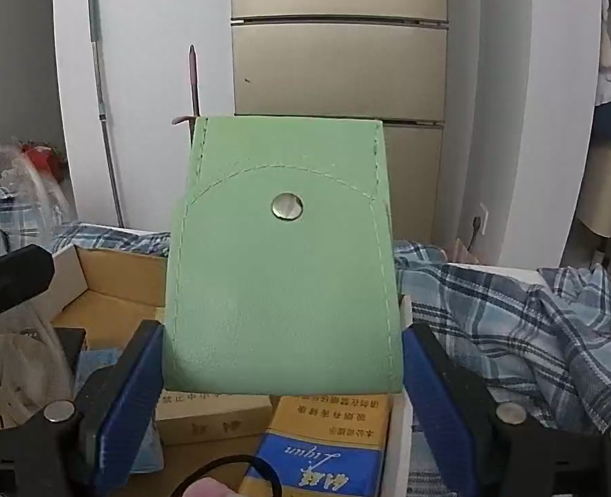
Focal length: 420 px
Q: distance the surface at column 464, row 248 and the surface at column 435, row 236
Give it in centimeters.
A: about 22.9 centimeters
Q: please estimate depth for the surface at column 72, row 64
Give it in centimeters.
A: about 143.2 centimeters
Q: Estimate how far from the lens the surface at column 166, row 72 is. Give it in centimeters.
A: about 143.2 centimeters
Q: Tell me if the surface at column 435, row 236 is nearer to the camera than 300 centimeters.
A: yep
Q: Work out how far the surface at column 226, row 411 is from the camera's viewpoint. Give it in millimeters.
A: about 183 millimeters
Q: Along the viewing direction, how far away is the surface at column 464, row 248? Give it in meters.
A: about 1.460 meters
